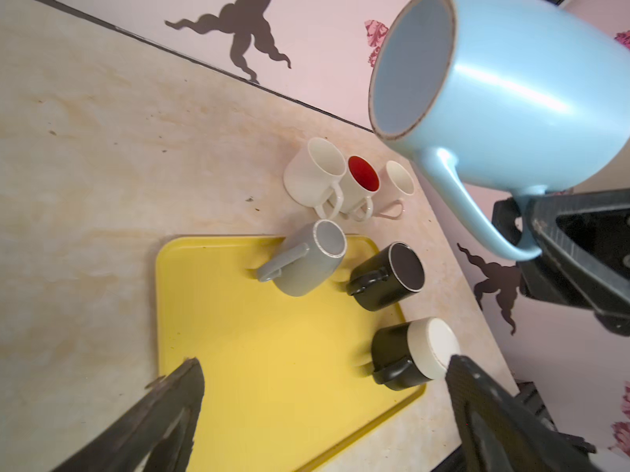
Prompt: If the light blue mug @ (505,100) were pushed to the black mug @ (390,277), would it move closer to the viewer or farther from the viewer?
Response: farther

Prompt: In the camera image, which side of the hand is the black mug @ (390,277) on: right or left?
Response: right

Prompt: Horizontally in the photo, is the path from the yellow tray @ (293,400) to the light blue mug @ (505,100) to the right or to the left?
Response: right

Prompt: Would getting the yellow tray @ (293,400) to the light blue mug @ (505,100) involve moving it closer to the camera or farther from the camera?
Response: closer

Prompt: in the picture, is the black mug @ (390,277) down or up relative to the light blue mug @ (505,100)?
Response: down

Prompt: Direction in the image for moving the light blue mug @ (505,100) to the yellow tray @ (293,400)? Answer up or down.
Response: down

